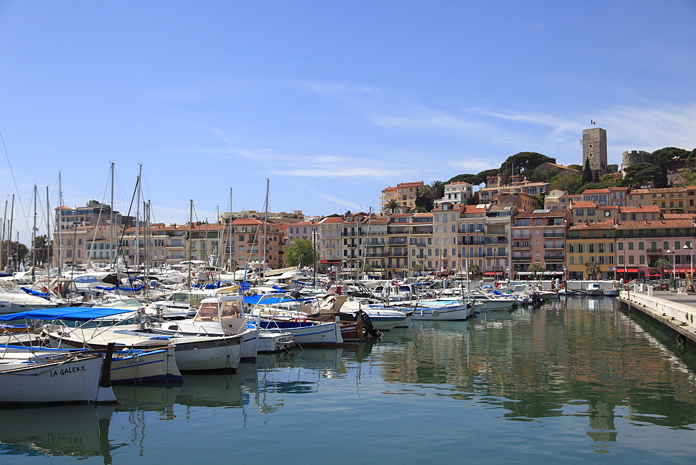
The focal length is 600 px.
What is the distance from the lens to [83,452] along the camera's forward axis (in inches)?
556

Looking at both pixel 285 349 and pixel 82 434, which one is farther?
pixel 285 349

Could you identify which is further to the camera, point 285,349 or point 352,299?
point 352,299

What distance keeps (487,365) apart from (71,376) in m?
16.2

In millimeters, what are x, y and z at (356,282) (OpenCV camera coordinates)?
(882, 5116, 61062)

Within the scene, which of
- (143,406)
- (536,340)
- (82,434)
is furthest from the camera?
(536,340)

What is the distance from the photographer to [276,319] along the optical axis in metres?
32.0

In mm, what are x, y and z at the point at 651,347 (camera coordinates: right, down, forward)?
(15364, 5839, 30531)

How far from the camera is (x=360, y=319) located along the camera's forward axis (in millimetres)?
33406

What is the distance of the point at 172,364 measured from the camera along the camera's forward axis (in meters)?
20.5

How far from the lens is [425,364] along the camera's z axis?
1018 inches

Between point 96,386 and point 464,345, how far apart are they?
20.5 metres

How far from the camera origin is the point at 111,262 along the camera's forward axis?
6338cm

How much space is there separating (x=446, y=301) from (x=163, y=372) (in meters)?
33.3

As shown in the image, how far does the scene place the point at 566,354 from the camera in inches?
1117

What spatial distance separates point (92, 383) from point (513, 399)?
12497 mm

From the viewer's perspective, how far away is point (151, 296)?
144 feet

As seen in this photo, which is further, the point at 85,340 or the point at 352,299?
the point at 352,299

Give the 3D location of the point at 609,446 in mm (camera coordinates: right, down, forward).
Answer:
(6044, 4950, 13930)

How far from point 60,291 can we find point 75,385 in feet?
98.1

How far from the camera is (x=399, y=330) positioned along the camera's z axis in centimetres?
4047

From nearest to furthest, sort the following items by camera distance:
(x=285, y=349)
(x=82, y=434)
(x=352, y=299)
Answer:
(x=82, y=434) → (x=285, y=349) → (x=352, y=299)

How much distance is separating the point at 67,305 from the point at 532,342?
2674 cm
